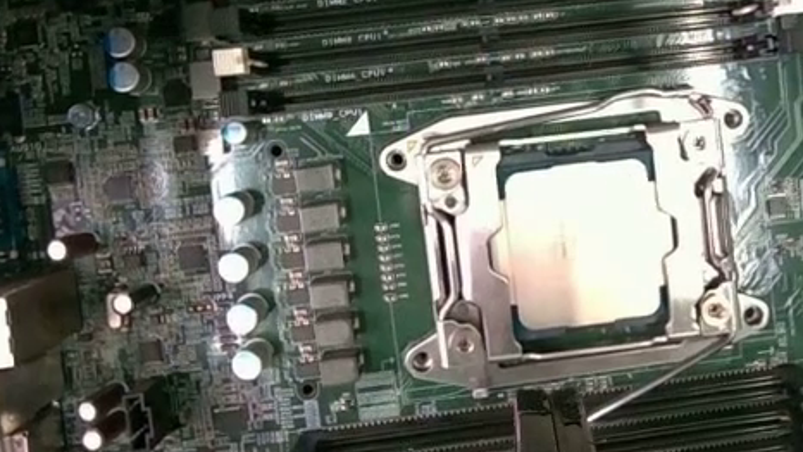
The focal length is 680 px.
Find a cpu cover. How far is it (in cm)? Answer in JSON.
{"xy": [462, 244], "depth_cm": 18.2}
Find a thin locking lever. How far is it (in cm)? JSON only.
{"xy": [624, 399], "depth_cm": 18.8}
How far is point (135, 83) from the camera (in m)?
0.175
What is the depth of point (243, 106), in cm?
16.4
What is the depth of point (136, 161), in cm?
18.2
